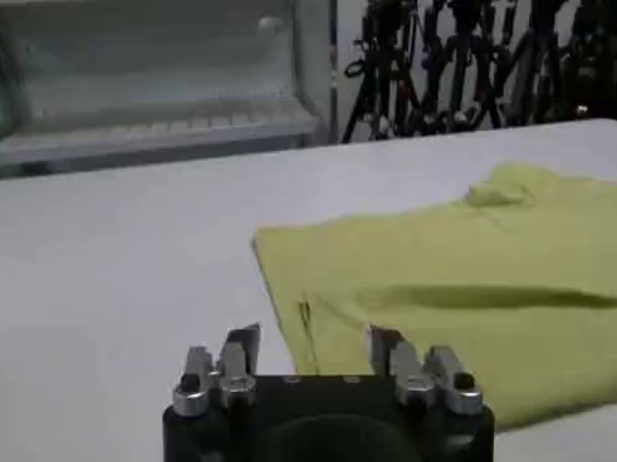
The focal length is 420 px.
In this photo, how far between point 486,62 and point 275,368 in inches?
57.19

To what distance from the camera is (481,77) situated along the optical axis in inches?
56.89

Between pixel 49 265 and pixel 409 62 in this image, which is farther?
pixel 409 62

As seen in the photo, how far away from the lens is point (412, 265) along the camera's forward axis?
0.391m

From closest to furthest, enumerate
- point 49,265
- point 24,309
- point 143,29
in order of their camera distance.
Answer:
point 24,309
point 49,265
point 143,29

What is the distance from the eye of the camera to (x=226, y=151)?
1.459 meters

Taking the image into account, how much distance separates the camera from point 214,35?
134.4 cm

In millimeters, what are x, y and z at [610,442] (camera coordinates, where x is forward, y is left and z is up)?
(234, -166, -117)

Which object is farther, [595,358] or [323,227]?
[323,227]

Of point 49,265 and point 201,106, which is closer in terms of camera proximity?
point 49,265

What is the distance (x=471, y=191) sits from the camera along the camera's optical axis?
523mm

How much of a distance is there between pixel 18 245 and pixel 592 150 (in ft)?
2.700

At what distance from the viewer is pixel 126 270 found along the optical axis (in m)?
0.404

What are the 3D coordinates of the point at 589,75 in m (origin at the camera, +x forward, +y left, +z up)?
(1.400, -0.920, 0.508)

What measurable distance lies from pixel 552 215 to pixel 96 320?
478 mm

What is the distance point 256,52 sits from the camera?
1390mm

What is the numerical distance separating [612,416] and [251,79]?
1.387 m

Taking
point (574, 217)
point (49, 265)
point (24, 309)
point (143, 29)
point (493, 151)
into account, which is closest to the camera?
point (24, 309)

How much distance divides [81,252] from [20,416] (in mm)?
215

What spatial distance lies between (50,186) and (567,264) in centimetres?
67.1

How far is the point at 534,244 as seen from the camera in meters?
0.420

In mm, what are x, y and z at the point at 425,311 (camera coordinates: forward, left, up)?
(335, -93, -65)

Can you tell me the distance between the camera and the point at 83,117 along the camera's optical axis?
1276 millimetres
